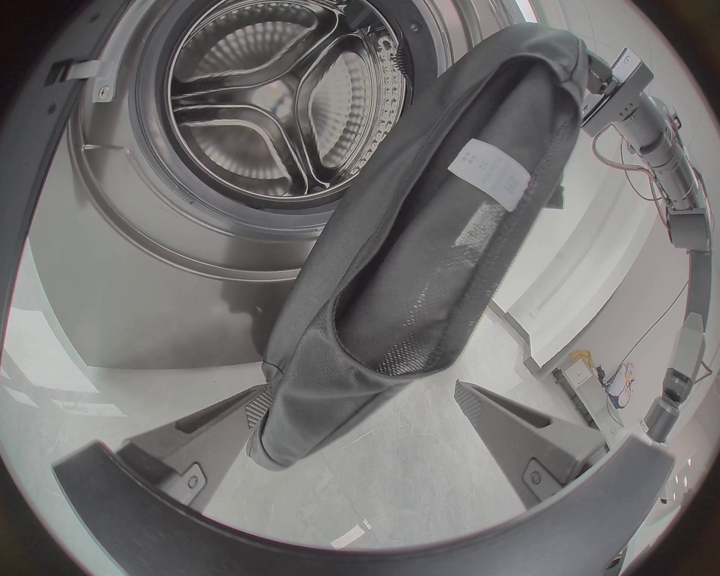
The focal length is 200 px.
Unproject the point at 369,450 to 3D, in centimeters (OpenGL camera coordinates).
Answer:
(2.1, -35.6, -34.9)

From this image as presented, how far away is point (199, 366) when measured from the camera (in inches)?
11.39

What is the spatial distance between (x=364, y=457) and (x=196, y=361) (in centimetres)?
38.3

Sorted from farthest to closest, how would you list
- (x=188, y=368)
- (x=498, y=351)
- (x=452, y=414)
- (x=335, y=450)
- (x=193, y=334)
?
1. (x=498, y=351)
2. (x=452, y=414)
3. (x=335, y=450)
4. (x=188, y=368)
5. (x=193, y=334)

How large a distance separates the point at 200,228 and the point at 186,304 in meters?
0.109

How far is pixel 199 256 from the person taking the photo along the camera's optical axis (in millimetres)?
176

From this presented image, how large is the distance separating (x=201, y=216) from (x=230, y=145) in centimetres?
30.0

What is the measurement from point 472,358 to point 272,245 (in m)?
1.110

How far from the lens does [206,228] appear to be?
6.45 inches

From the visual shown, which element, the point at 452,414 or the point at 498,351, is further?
the point at 498,351

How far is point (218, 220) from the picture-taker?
0.166 metres

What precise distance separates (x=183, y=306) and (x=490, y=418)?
12.39 inches

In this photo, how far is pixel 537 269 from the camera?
1.584 meters

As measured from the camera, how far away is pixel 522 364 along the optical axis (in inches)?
53.96

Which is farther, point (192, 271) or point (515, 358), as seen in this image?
point (515, 358)

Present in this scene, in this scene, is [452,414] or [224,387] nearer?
[224,387]

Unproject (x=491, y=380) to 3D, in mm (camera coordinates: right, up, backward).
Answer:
(712, -503, -871)

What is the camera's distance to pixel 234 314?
10.03 inches

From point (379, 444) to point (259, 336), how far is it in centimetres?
35.6

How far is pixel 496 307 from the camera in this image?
195.0 cm

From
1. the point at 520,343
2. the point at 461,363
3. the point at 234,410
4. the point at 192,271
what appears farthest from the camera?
the point at 520,343

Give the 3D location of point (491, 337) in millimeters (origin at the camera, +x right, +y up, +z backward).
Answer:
(1077, -412, -1387)

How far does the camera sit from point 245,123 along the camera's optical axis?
0.952 feet
